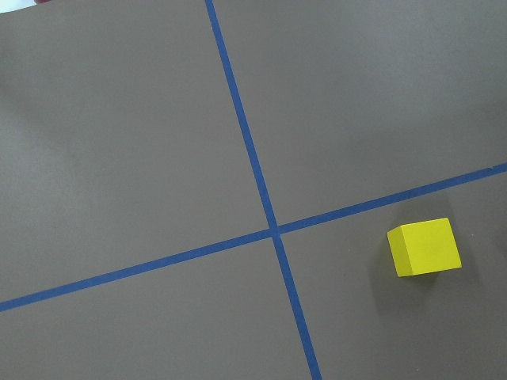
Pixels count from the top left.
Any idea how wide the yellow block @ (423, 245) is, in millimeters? 64 millimeters
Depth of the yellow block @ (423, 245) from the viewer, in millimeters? 371 millimeters
